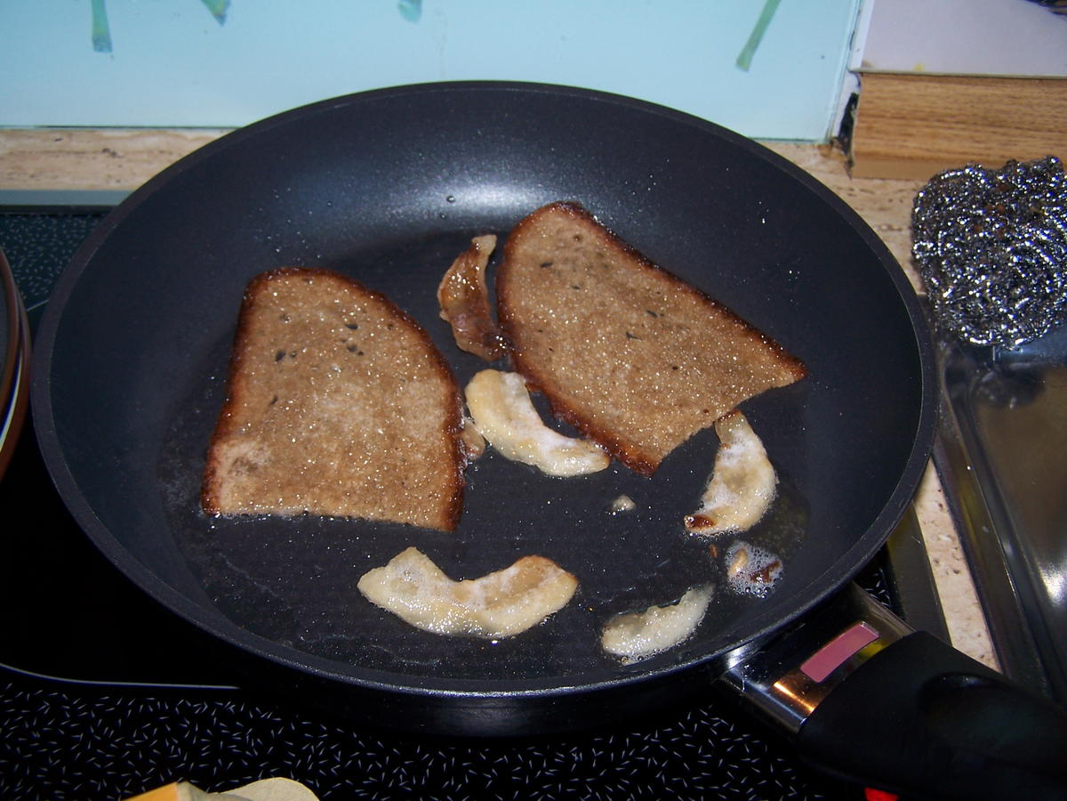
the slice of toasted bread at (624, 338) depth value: 45.7 cm
